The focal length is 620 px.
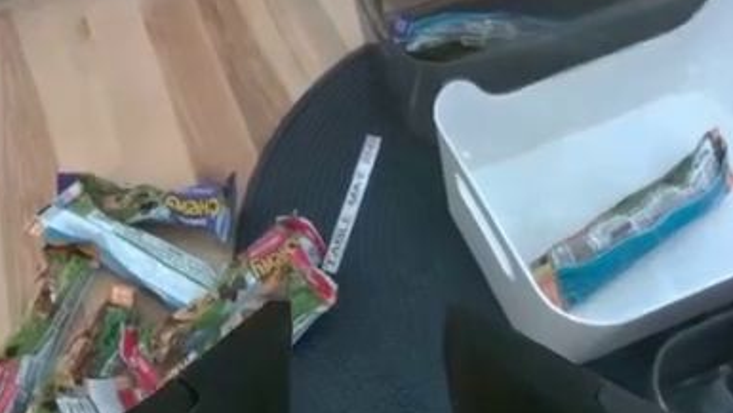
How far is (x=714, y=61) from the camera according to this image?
0.366 metres

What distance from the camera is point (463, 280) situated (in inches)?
13.56

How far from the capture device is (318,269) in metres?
0.349

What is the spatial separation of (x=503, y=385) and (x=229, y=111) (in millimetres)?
372

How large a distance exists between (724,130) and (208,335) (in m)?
0.313

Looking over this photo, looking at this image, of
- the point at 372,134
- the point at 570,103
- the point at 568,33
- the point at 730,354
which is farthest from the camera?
the point at 372,134

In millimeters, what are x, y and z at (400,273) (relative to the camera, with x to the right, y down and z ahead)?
(18, 37, 350)

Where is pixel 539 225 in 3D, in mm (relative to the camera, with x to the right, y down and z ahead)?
(95, 11, 354)

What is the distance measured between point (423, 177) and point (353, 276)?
7.7 centimetres

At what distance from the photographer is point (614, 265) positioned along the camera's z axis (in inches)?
12.36

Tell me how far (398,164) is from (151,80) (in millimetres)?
199

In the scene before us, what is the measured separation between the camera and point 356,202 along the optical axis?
1.233ft

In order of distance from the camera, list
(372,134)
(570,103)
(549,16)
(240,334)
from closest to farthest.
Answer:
(240,334), (570,103), (372,134), (549,16)

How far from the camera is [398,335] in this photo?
0.331 metres

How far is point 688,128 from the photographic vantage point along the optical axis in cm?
37.8

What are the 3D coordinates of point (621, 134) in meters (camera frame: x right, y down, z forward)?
(0.149, -0.042, 0.380)

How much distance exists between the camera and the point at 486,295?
0.339 metres

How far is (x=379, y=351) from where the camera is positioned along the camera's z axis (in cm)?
32.8

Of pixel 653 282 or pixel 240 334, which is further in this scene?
pixel 653 282

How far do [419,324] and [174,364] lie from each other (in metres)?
0.130

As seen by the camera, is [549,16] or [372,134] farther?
[549,16]

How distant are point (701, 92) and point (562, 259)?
0.518ft

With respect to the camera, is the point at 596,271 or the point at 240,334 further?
the point at 596,271
